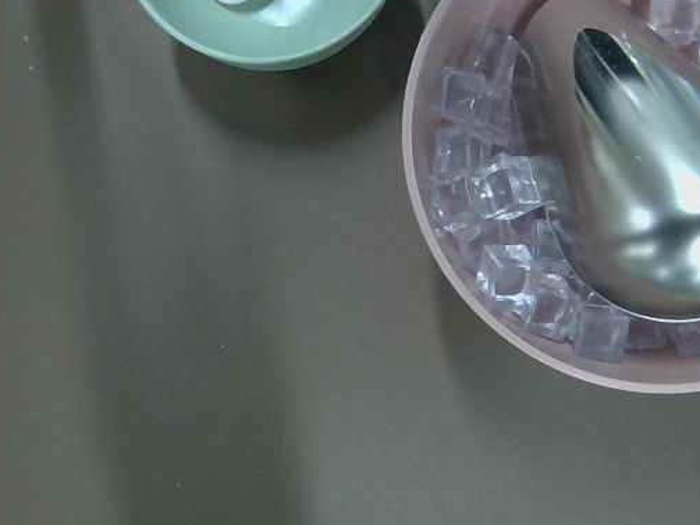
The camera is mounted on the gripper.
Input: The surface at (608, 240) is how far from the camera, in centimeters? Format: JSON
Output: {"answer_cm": 25.4}
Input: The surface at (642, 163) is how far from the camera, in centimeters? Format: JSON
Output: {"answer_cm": 24.8}
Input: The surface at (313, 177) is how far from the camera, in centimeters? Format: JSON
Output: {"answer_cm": 34.7}
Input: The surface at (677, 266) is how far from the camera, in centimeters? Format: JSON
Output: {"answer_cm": 23.9}
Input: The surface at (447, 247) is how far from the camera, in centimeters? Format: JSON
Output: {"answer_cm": 26.6}
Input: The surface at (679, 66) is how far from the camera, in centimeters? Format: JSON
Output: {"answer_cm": 25.7}
